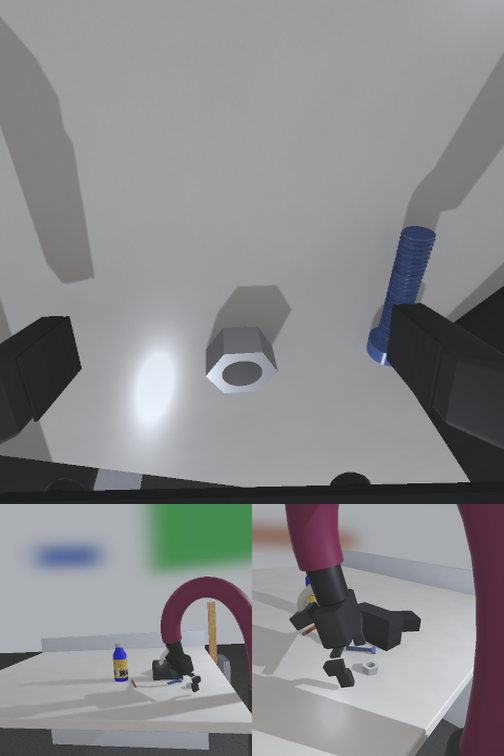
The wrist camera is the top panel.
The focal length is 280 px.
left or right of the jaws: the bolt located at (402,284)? Relative to the gripper, the bolt located at (402,284) is on the right.
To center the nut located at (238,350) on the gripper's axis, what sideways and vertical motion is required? The alignment correction needed for the nut located at (238,350) in the gripper's frame is 0.003 m to the right and 0.012 m down.
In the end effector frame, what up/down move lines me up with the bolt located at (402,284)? Measured in the wrist cam image, the bolt located at (402,284)'s vertical distance from the end effector's aim line is 0.016 m up.
